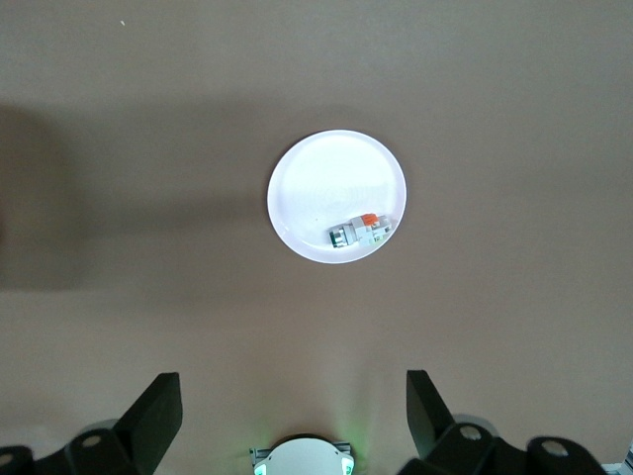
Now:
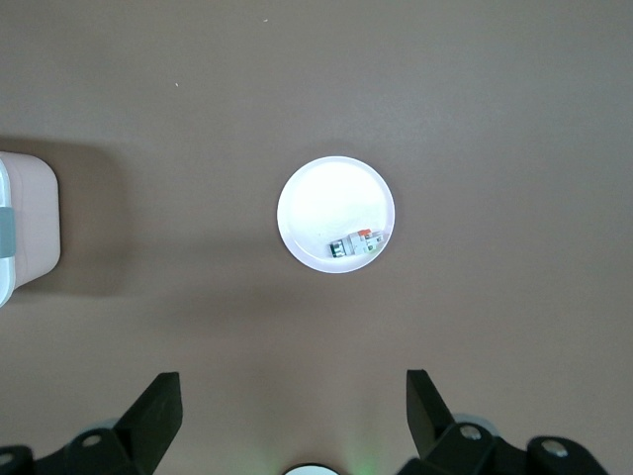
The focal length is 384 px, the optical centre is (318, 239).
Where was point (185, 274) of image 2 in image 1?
[157, 263]
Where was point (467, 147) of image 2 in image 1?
[497, 120]
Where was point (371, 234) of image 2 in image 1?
[378, 222]
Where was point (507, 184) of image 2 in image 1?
[535, 164]
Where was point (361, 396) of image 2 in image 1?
[354, 377]
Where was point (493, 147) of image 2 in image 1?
[526, 121]
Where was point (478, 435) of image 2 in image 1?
on the gripper
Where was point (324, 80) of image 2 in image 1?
[329, 25]
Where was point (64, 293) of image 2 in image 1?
[9, 286]
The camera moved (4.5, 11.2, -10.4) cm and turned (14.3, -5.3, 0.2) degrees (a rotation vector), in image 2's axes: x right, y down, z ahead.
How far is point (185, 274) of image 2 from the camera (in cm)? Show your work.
Match in image 1: (157, 263)
Lens distortion: small
Without the rotation = (157, 263) rotated by (-14.3, 5.3, -0.2) degrees = (191, 361)
Disparity in y = 361 − 274 = 87 px
Pixels from centre = 361 − 239 = 122 px
Depth = (focal length × move down − pixels from centre × move ahead) ÷ disparity = (384 × 11.2 − 122 × (-10.4)) ÷ 87 = (4300.8 − (-1268.8)) ÷ 87 = 5569.6 ÷ 87 = 64.0 cm
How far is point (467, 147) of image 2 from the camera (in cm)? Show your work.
Match in image 1: (497, 120)
Lens distortion: small
Without the rotation = (497, 120) rotated by (-14.3, 5.3, -0.2) degrees = (533, 216)
Disparity in y = 216 − 147 = 69 px
Pixels from centre = 216 − 239 = -23 px
Depth = (focal length × move down − pixels from centre × move ahead) ÷ disparity = (384 × 11.2 − (-23) × (-10.4)) ÷ 69 = (4300.8 − 239.2) ÷ 69 = 4061.6 ÷ 69 = 58.9 cm
